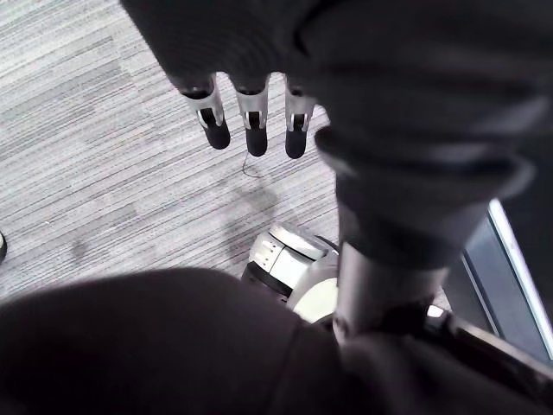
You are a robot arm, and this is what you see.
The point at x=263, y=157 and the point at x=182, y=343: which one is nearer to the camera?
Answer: point at x=182, y=343
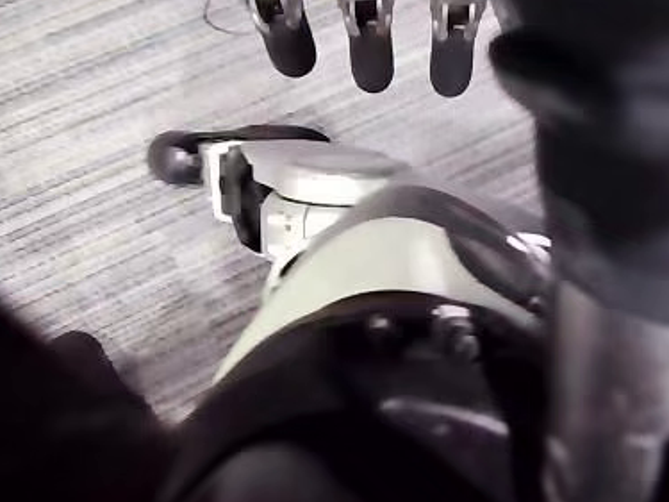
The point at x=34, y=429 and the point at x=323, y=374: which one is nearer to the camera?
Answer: point at x=34, y=429
